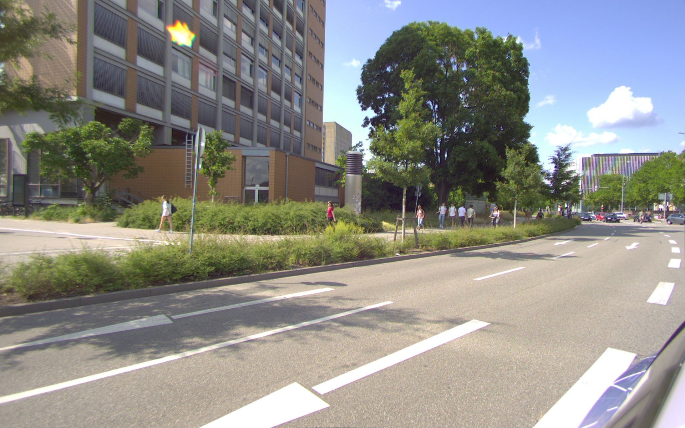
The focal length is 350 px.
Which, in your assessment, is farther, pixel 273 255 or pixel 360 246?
pixel 360 246

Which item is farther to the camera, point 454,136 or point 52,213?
point 454,136

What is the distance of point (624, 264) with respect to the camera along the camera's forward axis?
10.4 meters

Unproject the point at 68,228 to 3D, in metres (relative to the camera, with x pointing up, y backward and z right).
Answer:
(-0.84, -16.83, -12.82)

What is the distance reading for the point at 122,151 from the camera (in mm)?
21669

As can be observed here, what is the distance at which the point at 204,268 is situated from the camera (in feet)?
23.5

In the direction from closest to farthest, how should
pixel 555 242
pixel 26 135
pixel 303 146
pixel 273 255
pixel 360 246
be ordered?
pixel 273 255
pixel 360 246
pixel 555 242
pixel 26 135
pixel 303 146

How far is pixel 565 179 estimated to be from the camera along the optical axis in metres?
29.3

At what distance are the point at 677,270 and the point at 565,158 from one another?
74.7ft

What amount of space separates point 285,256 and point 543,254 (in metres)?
9.65

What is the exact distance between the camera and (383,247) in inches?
437

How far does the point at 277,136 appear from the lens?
49.0 m

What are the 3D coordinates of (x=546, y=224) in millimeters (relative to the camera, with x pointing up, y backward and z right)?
(-945, -23911, 14065)

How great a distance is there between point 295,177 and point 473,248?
15.8 meters

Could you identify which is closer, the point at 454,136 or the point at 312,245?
the point at 312,245

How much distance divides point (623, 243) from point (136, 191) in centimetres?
3116

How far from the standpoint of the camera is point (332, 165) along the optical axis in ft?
110

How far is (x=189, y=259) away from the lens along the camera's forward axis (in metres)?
7.13

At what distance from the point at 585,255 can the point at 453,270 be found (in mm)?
6843

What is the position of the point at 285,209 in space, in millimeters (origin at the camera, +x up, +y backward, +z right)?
(9, -17084, -2542)

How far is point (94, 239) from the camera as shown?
1267cm

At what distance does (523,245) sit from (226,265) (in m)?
13.9

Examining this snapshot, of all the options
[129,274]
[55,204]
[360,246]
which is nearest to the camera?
[129,274]
